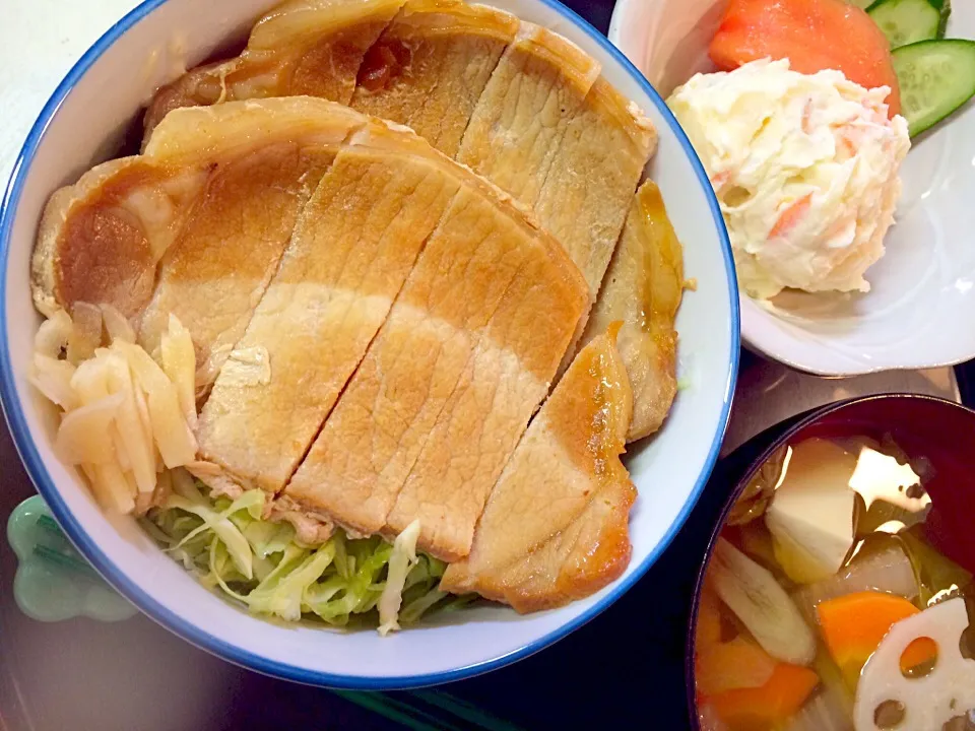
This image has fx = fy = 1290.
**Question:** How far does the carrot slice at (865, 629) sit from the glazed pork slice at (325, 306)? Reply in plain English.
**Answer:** Straight-line distance, the glazed pork slice at (325, 306) to the carrot slice at (865, 629): 17.4 cm.

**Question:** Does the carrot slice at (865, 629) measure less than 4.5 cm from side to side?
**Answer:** yes

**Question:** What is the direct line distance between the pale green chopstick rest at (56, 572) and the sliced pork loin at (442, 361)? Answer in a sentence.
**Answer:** The segment joining the pale green chopstick rest at (56, 572) and the sliced pork loin at (442, 361) has a length of 10.4 cm.

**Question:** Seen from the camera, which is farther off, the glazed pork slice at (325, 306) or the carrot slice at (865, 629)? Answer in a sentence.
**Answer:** Of the glazed pork slice at (325, 306) and the carrot slice at (865, 629), the one with the larger depth is the carrot slice.

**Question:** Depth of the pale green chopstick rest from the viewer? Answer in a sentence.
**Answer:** From the viewpoint of this photo, the pale green chopstick rest is 30.6 cm away.

